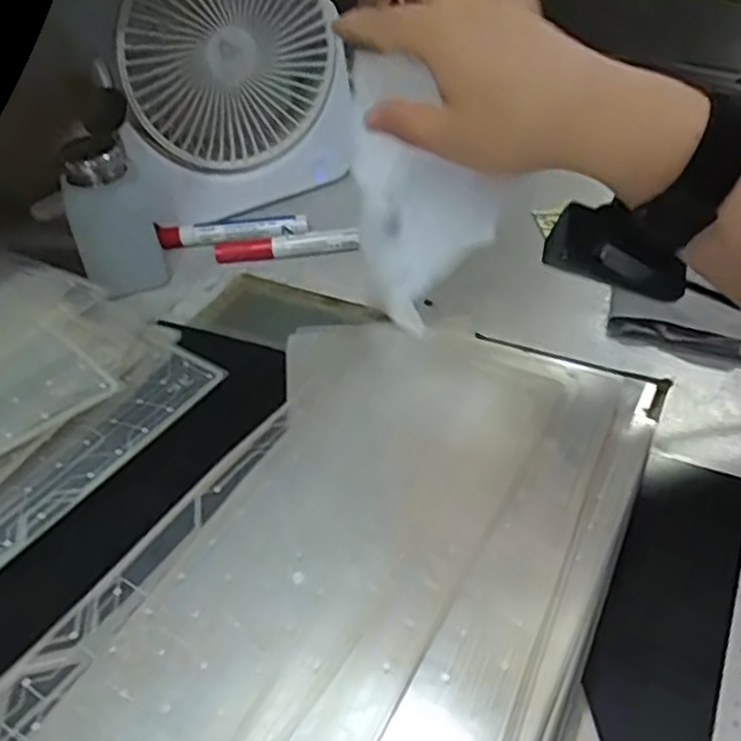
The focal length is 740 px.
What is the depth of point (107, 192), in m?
0.474
